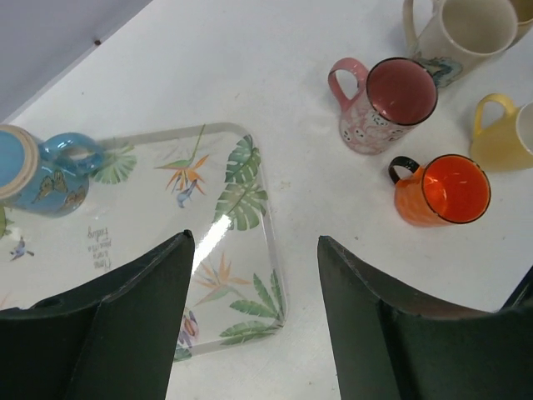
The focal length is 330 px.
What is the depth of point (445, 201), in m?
0.468
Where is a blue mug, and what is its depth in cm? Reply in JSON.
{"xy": [45, 182], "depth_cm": 36.0}
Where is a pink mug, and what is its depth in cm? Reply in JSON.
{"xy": [395, 99], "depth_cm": 44.4}
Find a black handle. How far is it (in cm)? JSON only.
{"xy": [404, 162], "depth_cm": 41.4}
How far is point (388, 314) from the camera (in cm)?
6.4
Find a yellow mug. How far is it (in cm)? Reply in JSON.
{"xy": [502, 146], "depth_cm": 42.6}
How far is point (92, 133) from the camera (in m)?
0.467
